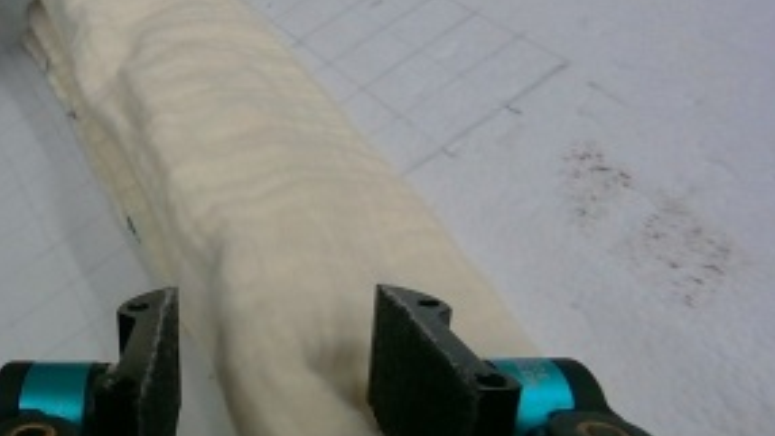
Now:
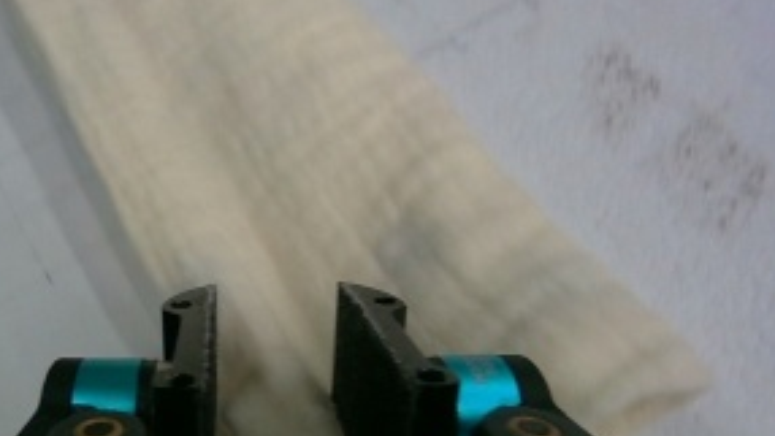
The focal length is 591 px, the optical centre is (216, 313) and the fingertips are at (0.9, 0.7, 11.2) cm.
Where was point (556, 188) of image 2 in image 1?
[536, 275]
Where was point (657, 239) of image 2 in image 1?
[628, 318]
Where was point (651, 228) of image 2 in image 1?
[622, 308]
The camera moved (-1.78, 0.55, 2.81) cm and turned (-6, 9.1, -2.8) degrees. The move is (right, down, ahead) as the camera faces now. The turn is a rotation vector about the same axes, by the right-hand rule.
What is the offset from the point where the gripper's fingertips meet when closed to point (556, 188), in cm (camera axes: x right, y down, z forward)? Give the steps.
Match in image 1: (536, 275)
Lens distortion: small
Corrected for the turn = (536, 275) rotated by (6, -9.1, 2.8) degrees = (429, 230)
Disparity in x = 429 - 556 = -127 px
Pixels from centre = 429 - 216 = 213 px
Depth = (focal length * move right - pixels from centre * move ahead) / disparity = (591 * (-1.78) - 213 * 2.81) / (-127) = (-1051.98 - 598.53) / (-127) = -1650.51 / (-127) = 13.0 cm
Right of the camera = (x - centre x) * depth / focal length = (556 - 216) * 13.0 / 591 = 7.5 cm
Down from the camera = (y - centre y) * depth / focal length = (188 - 313) * 13.0 / 591 = -2.7 cm
Offset = (right, down, depth) - fingertips = (7.5, -2.7, 13.0) - (0.9, 0.7, 11.2) = (6.6, -3.4, 1.8) cm
Is that point where the fingertips would close? no
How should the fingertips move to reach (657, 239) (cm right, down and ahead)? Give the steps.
Match in image 1: (628, 318)
Lens distortion: small
Corrected for the turn = (628, 318) rotated by (6, -9.1, 2.8) degrees = (503, 274)
Disparity in x = 503 - 657 = -154 px
Pixels from centre = 503 - 216 = 287 px
Depth = (focal length * move right - pixels from centre * move ahead) / disparity = (591 * (-1.78) - 287 * 2.81) / (-154) = (-1051.98 - 806.47) / (-154) = -1858.45 / (-154) = 12.1 cm
Right of the camera = (x - centre x) * depth / focal length = (657 - 216) * 12.1 / 591 = 9.0 cm
Down from the camera = (y - centre y) * depth / focal length = (239 - 313) * 12.1 / 591 = -1.5 cm
Offset = (right, down, depth) - fingertips = (9.0, -1.5, 12.1) - (0.9, 0.7, 11.2) = (8.1, -2.2, 0.9) cm
Is that point where the fingertips would close? no
